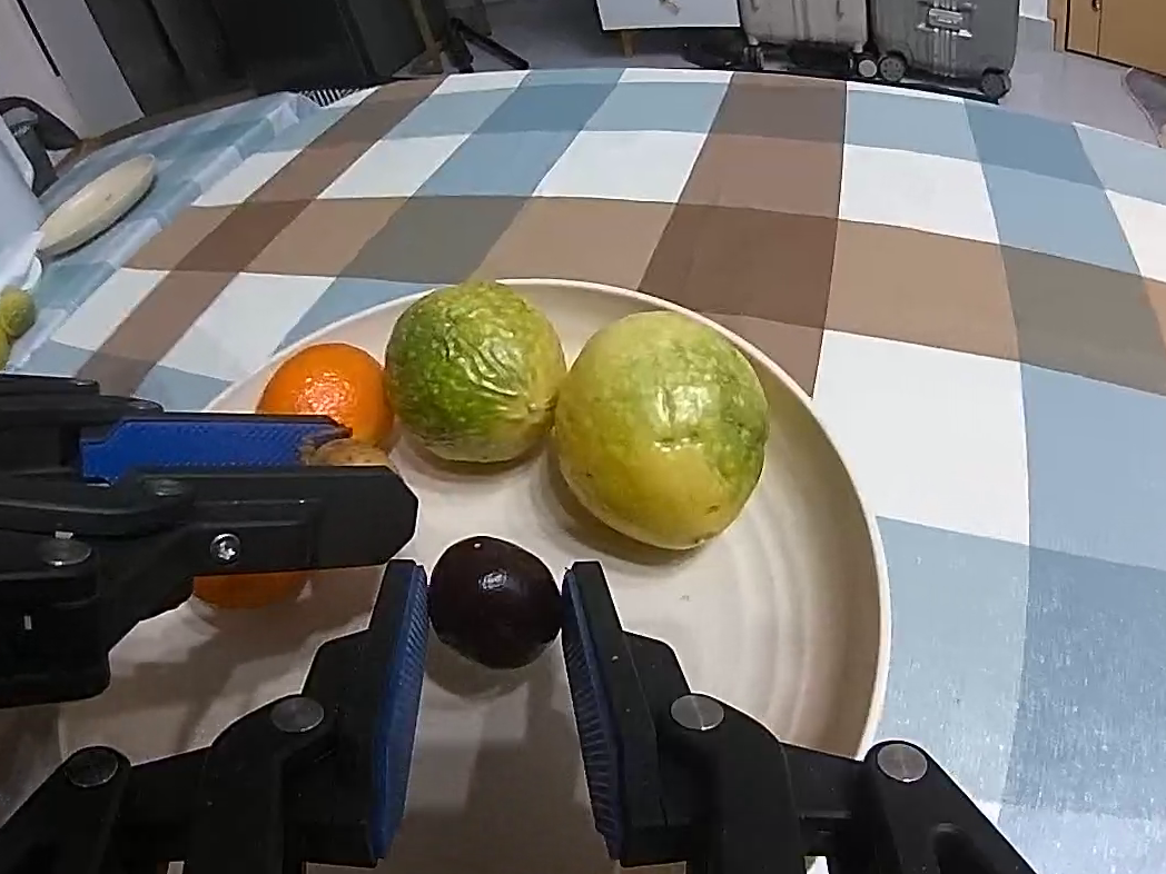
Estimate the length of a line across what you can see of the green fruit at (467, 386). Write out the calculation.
Real size: about 4.5 cm
Edge pixels: (444, 463), (500, 282)
Size in the image = sqrt((500 - 444)^2 + (463 - 282)^2) = 189 px
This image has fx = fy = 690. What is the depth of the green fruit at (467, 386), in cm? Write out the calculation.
Distance from the camera = focal length * real size / size in the image = 690 * 4.5 / 189 = 16.4 cm
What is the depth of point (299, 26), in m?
1.70
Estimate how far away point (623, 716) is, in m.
0.08
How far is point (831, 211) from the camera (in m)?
0.22
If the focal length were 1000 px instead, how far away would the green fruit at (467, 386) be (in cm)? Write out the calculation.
Distance from the camera = focal length * real size / size in the image = 1000 * 4.5 / 189 = 23.8 cm
